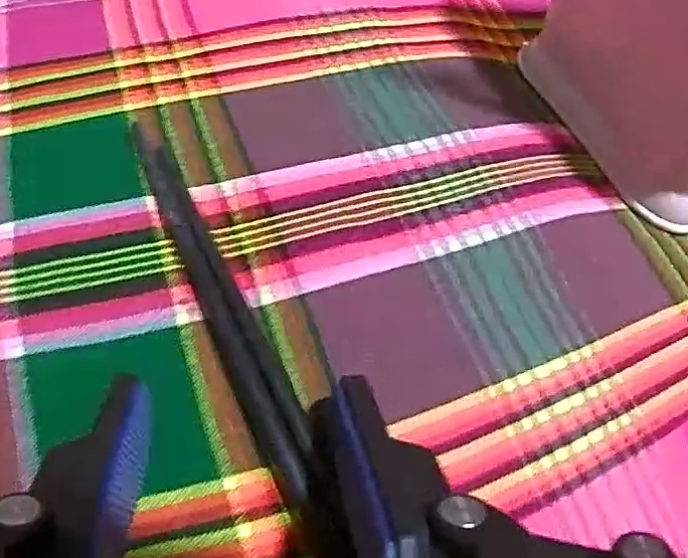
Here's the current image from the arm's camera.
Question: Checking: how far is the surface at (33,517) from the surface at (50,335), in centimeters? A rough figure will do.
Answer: 6 centimeters

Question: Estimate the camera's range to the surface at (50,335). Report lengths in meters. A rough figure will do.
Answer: 0.13 meters

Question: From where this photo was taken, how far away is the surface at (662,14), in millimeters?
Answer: 159 millimeters

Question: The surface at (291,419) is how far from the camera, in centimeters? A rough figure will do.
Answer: 13 centimeters

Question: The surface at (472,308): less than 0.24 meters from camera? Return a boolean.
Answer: True

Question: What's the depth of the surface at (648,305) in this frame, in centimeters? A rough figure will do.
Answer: 16 centimeters

